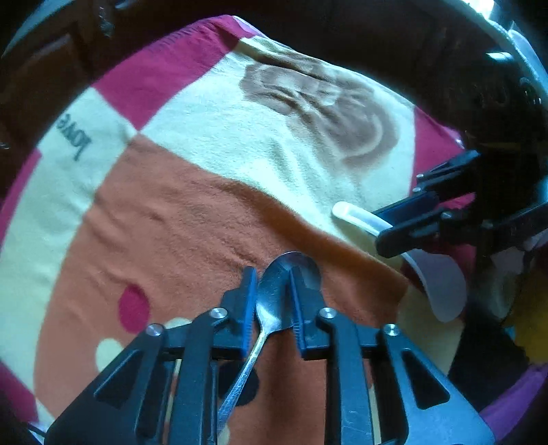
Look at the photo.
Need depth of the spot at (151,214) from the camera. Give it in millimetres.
I'd say 138 millimetres.
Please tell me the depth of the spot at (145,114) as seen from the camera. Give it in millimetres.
Its depth is about 160 millimetres.
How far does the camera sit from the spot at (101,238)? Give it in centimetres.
12.7 centimetres or so.
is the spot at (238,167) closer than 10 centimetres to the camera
No
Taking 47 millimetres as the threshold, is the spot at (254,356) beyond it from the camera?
Yes
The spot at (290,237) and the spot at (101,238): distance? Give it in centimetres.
It comes to 14.7 centimetres.
